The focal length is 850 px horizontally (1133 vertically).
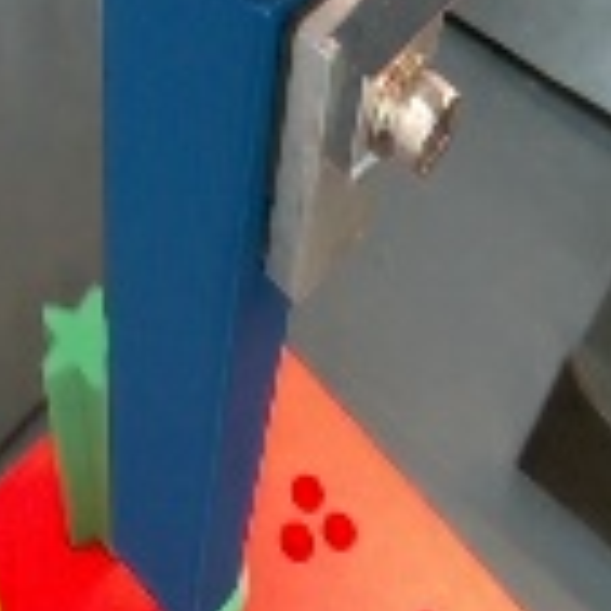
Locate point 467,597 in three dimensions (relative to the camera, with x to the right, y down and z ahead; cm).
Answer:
(7.0, 9.6, 38.3)

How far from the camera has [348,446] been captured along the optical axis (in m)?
0.413

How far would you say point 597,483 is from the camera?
45.0cm

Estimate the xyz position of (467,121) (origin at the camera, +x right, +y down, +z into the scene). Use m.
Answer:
(0.110, -0.095, 0.611)

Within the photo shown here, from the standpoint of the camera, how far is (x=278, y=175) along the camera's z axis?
129 mm

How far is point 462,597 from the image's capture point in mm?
384

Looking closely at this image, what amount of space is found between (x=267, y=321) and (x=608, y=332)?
39.8cm

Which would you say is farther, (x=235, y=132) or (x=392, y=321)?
(x=392, y=321)

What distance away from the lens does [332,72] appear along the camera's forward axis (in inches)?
4.38

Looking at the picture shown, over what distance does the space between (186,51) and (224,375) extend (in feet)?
0.159

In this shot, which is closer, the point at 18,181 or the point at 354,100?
the point at 354,100

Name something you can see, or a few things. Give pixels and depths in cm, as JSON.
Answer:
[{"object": "blue bar", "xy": [191, 235], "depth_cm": 14.4}]

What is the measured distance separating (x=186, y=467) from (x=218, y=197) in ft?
0.199

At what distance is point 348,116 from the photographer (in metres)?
0.116

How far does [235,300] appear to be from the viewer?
5.66 inches

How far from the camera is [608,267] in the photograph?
560 mm

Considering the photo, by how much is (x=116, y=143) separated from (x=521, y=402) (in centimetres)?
39.1

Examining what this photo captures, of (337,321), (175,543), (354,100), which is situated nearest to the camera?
(354,100)
